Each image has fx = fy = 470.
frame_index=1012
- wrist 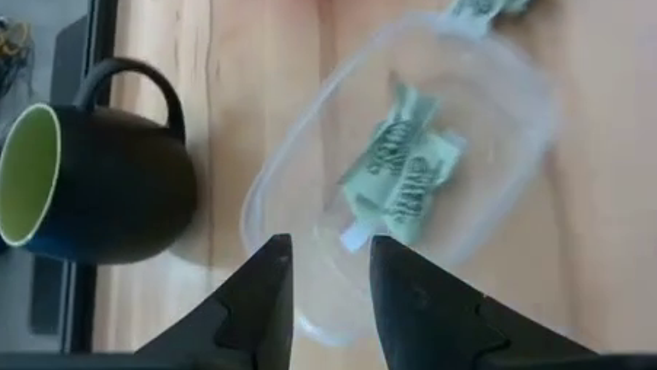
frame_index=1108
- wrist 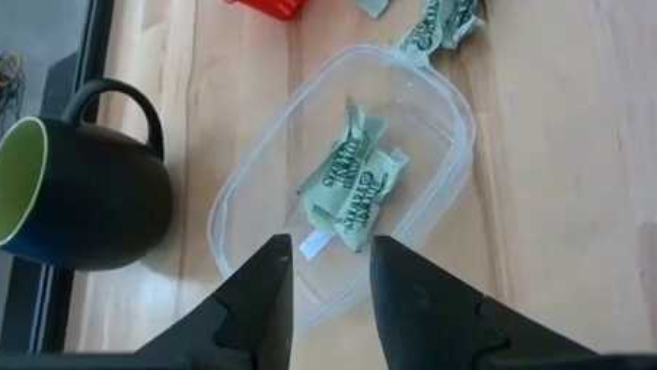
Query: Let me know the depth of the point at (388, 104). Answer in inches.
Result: 10.9
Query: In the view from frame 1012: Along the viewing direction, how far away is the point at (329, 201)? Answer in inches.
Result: 10.6
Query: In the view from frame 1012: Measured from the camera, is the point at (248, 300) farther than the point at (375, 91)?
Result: No
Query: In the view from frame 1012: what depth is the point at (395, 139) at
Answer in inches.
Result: 9.0
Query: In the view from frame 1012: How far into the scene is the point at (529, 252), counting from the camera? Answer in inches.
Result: 8.3
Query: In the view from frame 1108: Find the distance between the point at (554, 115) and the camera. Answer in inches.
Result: 9.0
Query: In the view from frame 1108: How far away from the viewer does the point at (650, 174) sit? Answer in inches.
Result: 8.1
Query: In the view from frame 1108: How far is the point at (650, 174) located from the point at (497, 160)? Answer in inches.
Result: 2.4
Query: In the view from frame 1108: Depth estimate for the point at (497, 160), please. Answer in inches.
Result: 9.3
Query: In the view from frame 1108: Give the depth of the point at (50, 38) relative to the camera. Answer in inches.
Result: 92.6
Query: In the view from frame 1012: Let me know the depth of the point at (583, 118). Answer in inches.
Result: 8.1
